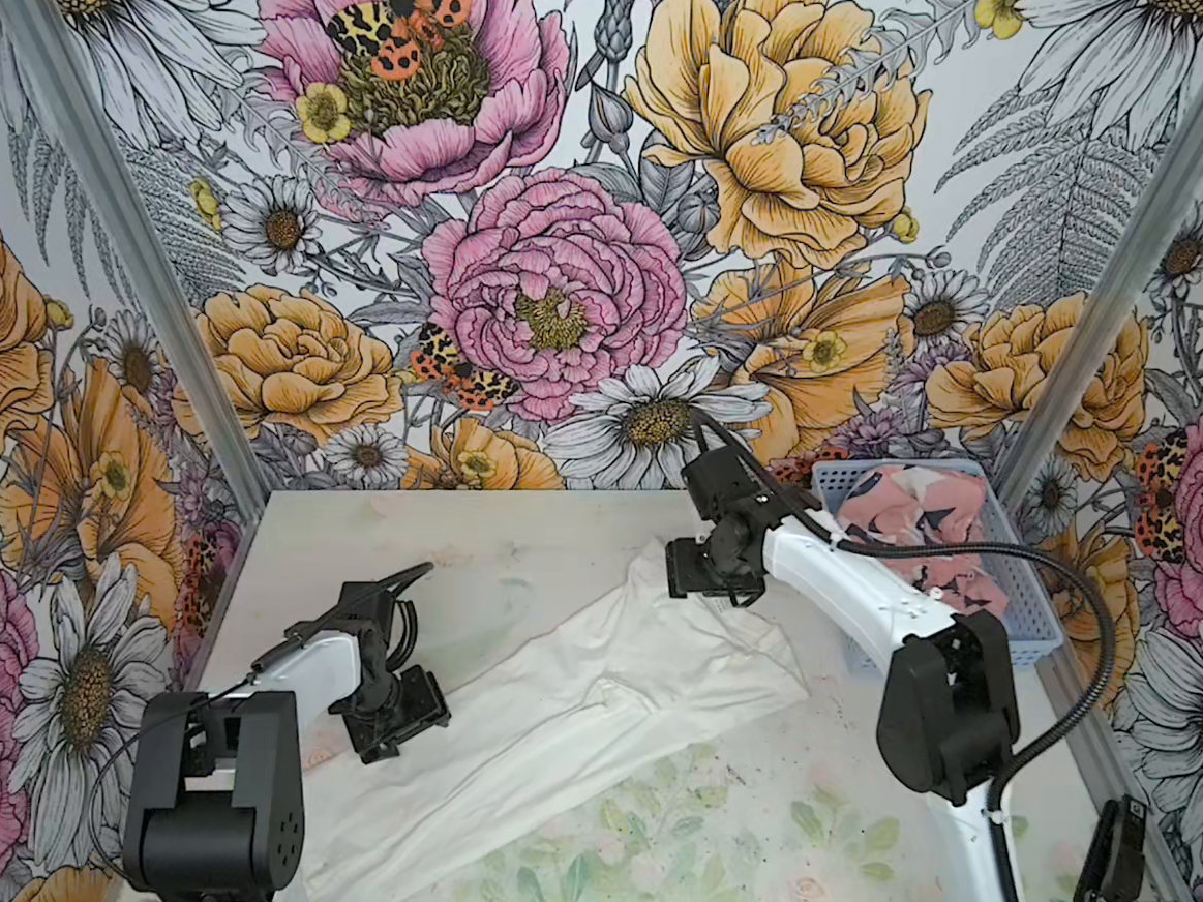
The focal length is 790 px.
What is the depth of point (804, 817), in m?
0.912
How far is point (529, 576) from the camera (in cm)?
114.2
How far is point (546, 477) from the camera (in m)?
1.259
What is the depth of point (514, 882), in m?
0.865
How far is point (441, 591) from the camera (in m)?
1.136
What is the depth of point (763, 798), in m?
0.930
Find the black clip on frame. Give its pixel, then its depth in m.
(1109, 881), 0.815 m
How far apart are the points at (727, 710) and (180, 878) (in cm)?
65.7
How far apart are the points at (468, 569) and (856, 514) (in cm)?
56.7
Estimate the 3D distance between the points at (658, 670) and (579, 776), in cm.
17.8
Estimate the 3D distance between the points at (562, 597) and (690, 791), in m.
0.331
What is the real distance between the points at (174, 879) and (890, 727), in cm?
51.3
